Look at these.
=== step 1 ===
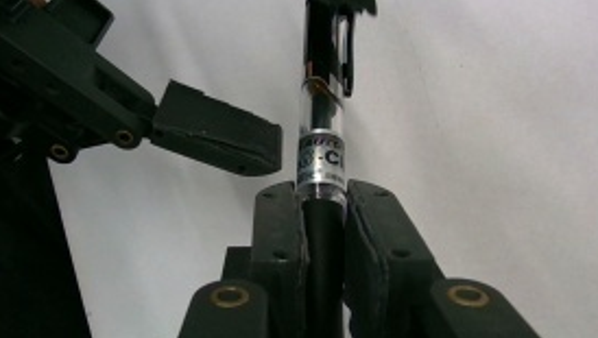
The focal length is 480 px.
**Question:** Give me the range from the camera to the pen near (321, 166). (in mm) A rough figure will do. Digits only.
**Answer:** 97

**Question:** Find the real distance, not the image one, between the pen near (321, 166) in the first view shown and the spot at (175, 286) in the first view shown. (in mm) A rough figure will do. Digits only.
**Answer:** 110

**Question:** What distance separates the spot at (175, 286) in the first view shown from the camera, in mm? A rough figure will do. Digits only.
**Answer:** 182

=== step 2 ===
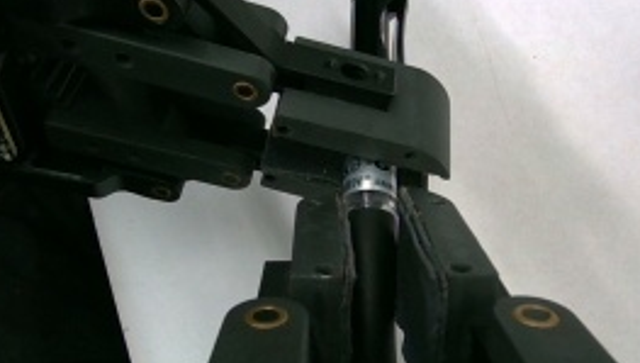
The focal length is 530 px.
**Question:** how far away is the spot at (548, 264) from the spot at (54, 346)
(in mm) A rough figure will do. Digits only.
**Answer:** 206

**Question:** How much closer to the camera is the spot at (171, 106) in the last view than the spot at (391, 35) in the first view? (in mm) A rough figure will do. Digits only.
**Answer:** 79

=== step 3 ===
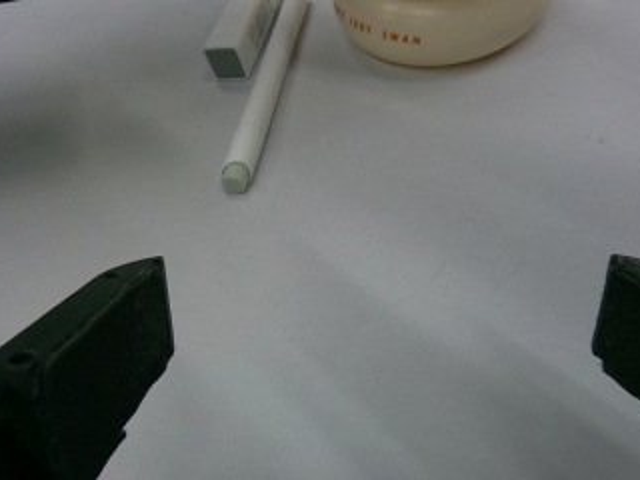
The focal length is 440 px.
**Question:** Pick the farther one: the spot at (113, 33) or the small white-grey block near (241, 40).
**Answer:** spot at (113, 33)

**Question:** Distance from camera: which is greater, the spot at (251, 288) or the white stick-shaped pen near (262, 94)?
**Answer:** white stick-shaped pen near (262, 94)

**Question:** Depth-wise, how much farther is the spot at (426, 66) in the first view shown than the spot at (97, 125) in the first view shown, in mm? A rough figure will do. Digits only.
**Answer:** 64

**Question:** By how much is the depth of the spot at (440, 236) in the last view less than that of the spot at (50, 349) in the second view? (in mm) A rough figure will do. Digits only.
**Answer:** 80

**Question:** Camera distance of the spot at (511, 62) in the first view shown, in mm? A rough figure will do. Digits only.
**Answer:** 190

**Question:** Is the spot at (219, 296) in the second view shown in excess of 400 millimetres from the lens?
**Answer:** no

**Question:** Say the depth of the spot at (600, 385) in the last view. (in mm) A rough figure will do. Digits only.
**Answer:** 113

